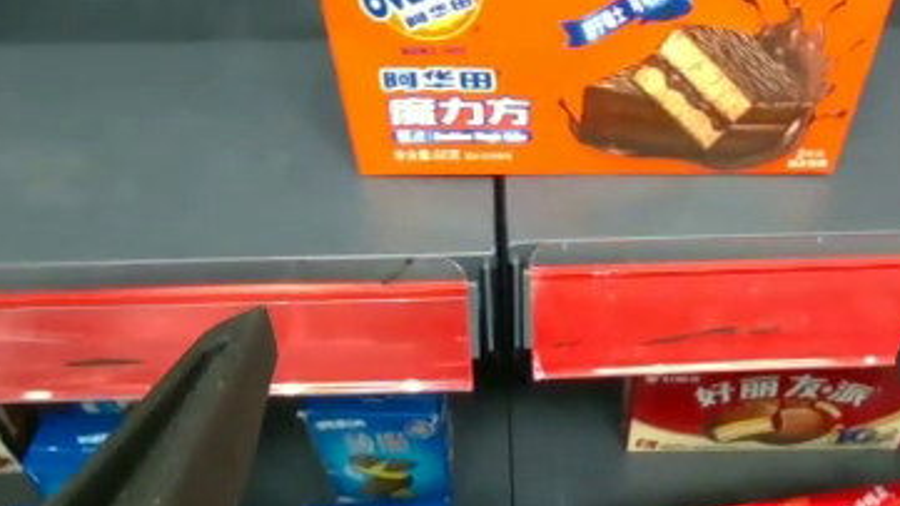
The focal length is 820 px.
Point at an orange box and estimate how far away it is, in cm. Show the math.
Pixel: (569, 43)
Edge pixels: (332, 44), (876, 44)
Span in the image = 876 - 332 = 544 px
Physical span ≈ 17.6 cm
Distance = focal length · physical span / span in the image = 820 · 17.6 / 544 = 26.5 cm
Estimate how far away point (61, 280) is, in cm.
28.1
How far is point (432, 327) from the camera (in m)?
0.28
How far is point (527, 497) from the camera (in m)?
0.67
